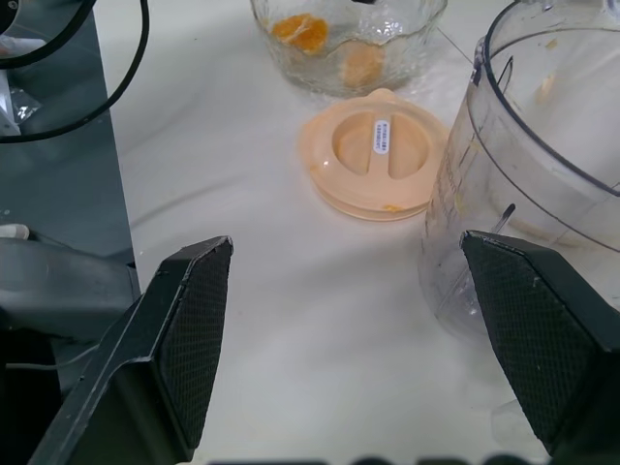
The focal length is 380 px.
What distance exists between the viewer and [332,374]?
0.803ft

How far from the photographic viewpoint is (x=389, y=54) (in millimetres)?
330

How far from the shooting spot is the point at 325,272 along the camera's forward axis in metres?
0.283

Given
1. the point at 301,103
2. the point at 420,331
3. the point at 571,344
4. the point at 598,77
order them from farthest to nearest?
the point at 301,103
the point at 420,331
the point at 598,77
the point at 571,344

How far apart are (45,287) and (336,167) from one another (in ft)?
1.000

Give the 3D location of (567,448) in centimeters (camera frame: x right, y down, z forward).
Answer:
(4.4, 3.7, 6.5)

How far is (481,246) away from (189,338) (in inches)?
2.75

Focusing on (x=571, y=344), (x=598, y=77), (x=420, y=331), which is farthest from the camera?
(x=420, y=331)

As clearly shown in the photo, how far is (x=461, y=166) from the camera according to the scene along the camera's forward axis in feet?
0.504

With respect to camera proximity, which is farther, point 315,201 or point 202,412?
point 315,201

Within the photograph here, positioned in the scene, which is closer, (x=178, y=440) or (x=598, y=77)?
(x=178, y=440)

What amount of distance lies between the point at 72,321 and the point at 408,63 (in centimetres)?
42.1

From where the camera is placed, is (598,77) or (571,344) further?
(598,77)

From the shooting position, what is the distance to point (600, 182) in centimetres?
9.7

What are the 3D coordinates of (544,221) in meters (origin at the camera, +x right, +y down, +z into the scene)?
(0.076, -0.003, 0.122)

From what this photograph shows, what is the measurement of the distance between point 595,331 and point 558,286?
0.011m

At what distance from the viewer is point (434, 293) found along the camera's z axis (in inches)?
10.47

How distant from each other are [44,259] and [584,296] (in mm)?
445

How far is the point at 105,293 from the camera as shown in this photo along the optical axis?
41.7 cm

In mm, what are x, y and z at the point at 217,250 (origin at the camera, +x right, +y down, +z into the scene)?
(-21, 4, 91)

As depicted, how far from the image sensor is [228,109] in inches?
14.57

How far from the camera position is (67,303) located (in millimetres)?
381

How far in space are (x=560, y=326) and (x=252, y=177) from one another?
28.6cm
